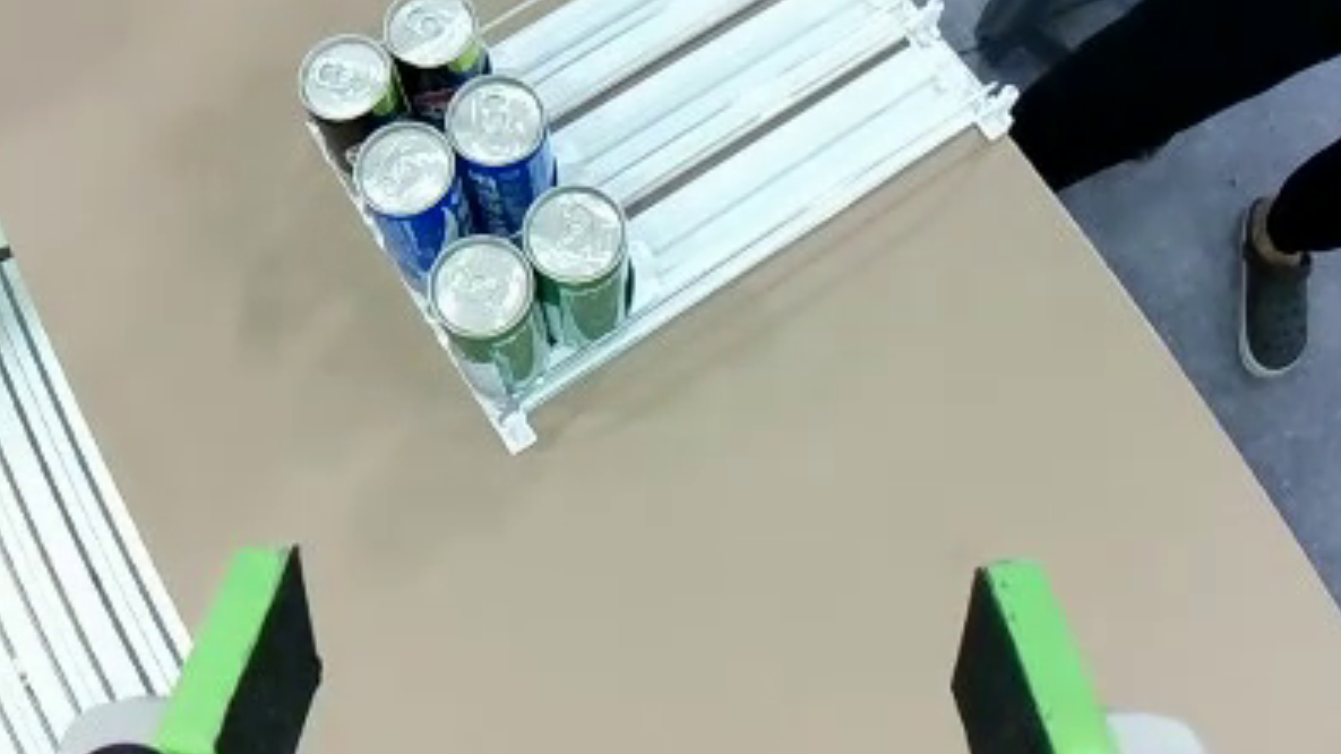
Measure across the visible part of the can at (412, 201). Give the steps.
Real size: about 4.6 cm
Edges: (376, 220), (458, 179)
Size in the image = sqrt((458 - 376)^2 + (220 - 179)^2) = 92 px
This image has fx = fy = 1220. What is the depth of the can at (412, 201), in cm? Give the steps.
Depth = focal length * real size / size in the image = 1220 * 4.6 / 92 = 61.0 cm
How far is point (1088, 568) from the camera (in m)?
0.669
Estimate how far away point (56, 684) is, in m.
0.780
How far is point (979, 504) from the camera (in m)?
0.684
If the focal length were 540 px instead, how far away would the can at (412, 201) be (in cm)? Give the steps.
Depth = focal length * real size / size in the image = 540 * 4.6 / 92 = 27.0 cm
